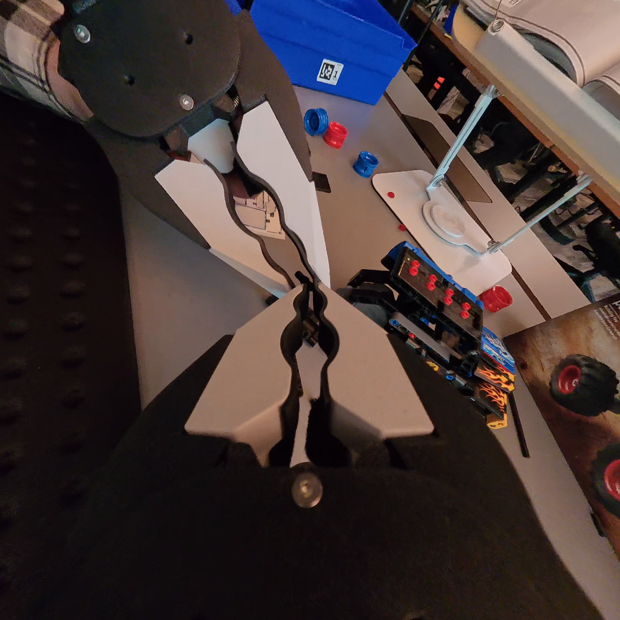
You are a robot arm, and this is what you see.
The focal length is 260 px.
Question: What is the distance between the camera and the surface at (562, 126)?
Answer: 237 millimeters

Question: Depth reading at the surface at (471, 58)?
Answer: 281 millimeters

Question: Report the point-to-point distance between the surface at (562, 126) and the surface at (268, 322).
Answer: 329 millimeters

Question: Quick one: depth of the surface at (310, 214)?
Answer: 140 millimeters

Question: Determine the distance from the surface at (50, 82) to the surface at (589, 1).
Answer: 429 millimeters

Question: Find the distance between the surface at (50, 82) and the camera.
Answer: 170 millimeters

Question: Looking from the camera, how much further away is the surface at (589, 1) than the surface at (231, 468)?
Answer: 171 millimeters

